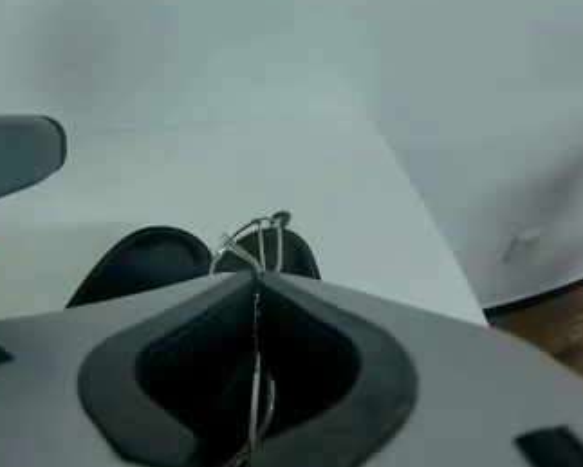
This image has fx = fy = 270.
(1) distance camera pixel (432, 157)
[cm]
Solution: Approximately 41.5 cm.
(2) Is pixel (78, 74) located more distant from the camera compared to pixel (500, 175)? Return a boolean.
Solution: False
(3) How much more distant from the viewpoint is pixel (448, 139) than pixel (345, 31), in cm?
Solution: By about 11.1 cm.
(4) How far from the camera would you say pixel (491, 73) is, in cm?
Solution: About 30.3 cm.
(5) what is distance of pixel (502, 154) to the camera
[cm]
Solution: Maybe 40.1 cm.
